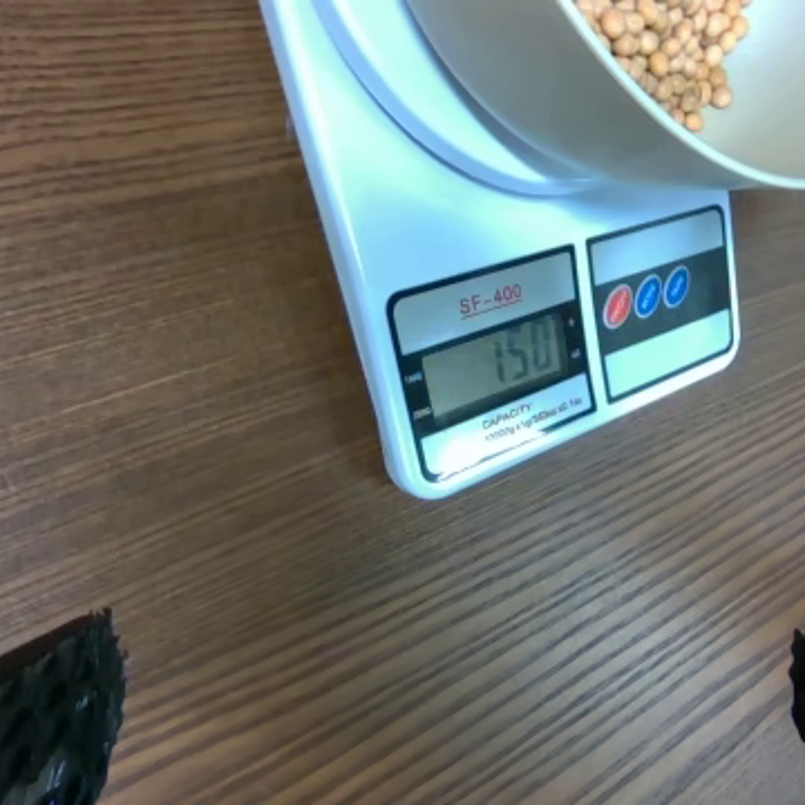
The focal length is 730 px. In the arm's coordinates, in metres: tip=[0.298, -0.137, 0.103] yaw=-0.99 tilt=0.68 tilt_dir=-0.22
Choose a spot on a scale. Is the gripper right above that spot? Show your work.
Scale: at (542, 280)
Where the gripper would land: (255, 525)
Offset right in the image ≈ 0.079 m
Offset up in the image ≈ 0.071 m
Image right, in the arm's axes = (cos(yaw), sin(yaw)) = (cos(-0.99), sin(-0.99)) = (0.549, -0.836)
Image up, in the arm's axes = (-sin(yaw), cos(yaw)) = (0.836, 0.549)
Move = offset right × image right + offset up × image up = 0.079 × (0.549, -0.836) + 0.071 × (0.836, 0.549) = (0.103, -0.027) m
Target = tip + move = (0.298, -0.137) + (0.103, -0.027) = (0.401, -0.164) m
Distance to move = √(0.103² + (-0.027)²) = 0.106 m
Lined up (within 0.02 m)? 0.106 ≥ 0.02, so no
